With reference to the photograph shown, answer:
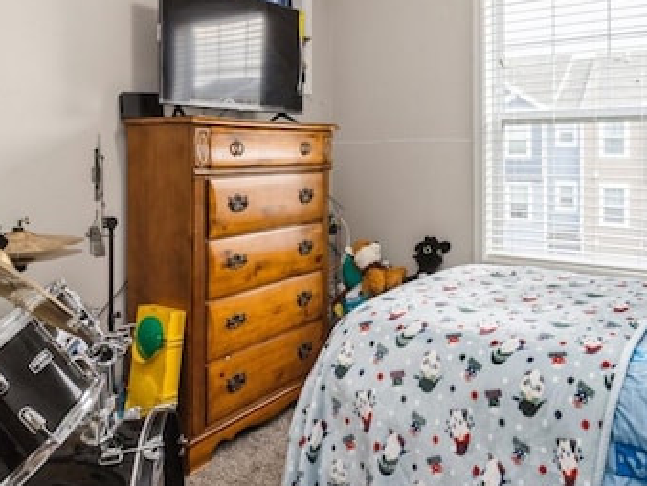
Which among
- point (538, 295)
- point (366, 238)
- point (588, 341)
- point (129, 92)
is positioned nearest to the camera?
point (588, 341)

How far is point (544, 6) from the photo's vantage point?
110 inches

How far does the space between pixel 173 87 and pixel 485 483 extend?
75.9 inches

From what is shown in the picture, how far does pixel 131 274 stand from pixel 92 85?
0.82 metres

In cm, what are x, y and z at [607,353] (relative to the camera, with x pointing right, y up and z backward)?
(77, -29, -149)

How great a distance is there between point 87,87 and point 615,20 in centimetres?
247

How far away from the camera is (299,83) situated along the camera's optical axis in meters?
3.06

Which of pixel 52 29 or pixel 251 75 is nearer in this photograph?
pixel 52 29

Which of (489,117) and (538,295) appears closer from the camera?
(538,295)

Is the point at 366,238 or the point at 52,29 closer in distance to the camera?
the point at 52,29

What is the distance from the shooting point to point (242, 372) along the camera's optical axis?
8.58ft

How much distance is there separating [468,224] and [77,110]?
2.02 meters

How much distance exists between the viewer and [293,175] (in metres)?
2.77

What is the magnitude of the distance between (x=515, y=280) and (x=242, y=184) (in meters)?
1.24

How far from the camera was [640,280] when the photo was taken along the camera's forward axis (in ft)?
8.00

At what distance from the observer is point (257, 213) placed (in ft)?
8.51

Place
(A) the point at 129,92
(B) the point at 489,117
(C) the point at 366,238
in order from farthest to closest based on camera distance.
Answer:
1. (C) the point at 366,238
2. (B) the point at 489,117
3. (A) the point at 129,92

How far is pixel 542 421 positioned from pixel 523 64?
208 cm

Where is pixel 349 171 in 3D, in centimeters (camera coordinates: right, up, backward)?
(18, 47, -366)

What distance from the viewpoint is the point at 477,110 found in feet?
10.0

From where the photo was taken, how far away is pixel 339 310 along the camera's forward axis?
3392mm

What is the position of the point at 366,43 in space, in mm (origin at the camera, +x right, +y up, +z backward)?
(275, 1265, -3463)

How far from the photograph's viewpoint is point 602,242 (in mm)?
2744
